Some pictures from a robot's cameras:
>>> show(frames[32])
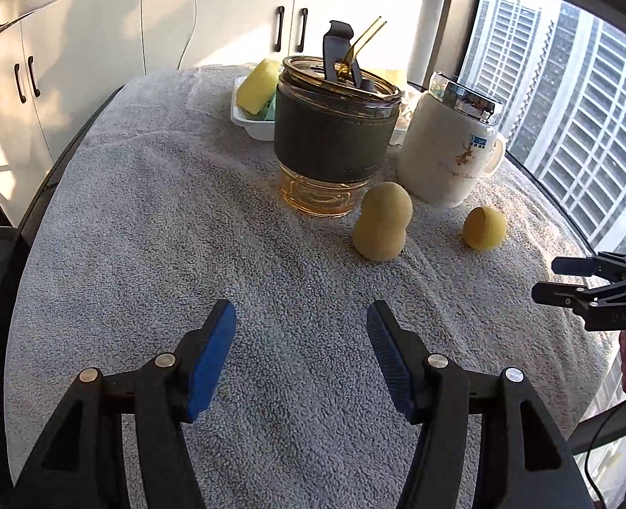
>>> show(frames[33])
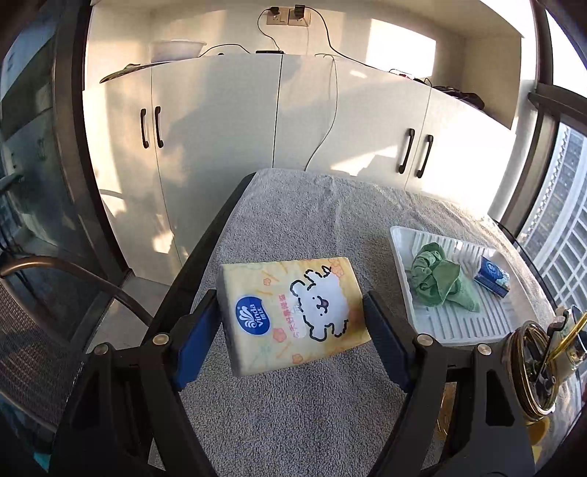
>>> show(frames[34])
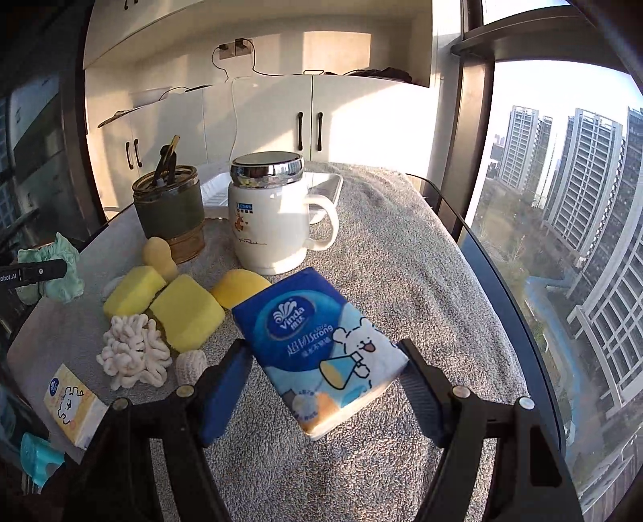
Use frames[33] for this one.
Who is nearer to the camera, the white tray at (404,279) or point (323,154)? The white tray at (404,279).
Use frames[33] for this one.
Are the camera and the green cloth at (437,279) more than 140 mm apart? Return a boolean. True
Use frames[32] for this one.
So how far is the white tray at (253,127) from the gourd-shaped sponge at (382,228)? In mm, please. Around 174 mm.
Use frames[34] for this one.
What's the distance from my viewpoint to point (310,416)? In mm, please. Around 78 mm.
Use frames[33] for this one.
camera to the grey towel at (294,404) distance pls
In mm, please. Around 146 mm.
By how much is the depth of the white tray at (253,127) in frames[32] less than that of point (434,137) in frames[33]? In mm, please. 228 mm.
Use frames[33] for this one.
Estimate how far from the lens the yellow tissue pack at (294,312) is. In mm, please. Around 100 mm.
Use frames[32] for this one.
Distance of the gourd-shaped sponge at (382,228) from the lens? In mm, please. Around 174 mm.
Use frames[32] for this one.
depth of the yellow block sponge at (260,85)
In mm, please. Around 259 mm.
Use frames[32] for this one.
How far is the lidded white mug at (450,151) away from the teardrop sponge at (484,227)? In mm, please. Around 72 mm.
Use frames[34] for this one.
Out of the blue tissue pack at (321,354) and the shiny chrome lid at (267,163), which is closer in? The blue tissue pack.
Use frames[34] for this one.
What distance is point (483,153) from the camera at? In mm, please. Around 568 mm.
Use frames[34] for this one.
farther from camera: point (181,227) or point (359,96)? Point (359,96).
